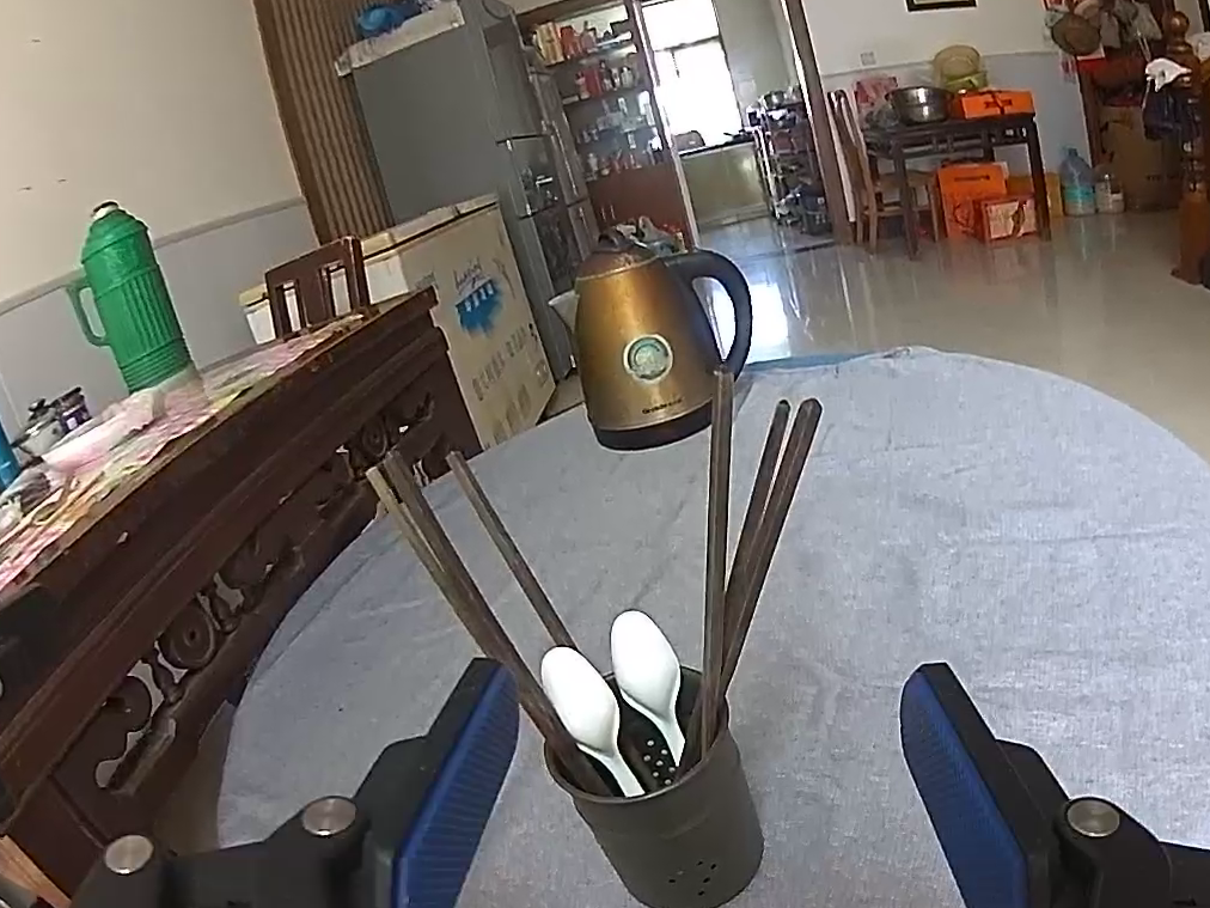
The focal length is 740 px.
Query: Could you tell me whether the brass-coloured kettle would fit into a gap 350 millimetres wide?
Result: yes
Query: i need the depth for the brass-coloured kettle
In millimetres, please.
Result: approx. 774 millimetres
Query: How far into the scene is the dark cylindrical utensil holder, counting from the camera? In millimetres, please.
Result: approx. 284 millimetres
